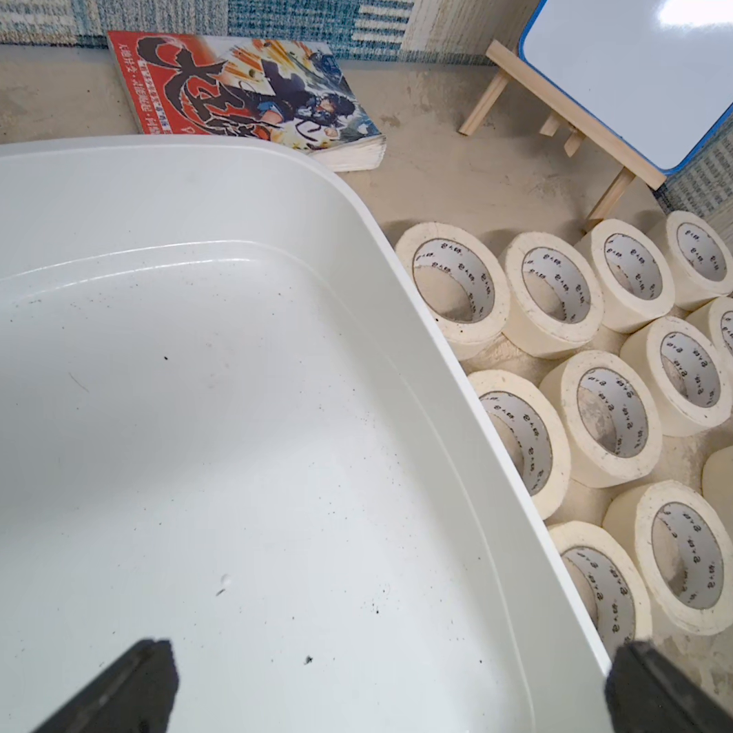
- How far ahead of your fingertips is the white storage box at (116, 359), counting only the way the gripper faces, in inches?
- 8.5 inches in the pointing direction.
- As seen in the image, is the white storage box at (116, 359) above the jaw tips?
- Yes.
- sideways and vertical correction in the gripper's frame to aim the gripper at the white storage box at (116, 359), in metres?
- Go 0.182 metres left and 0.024 metres down.
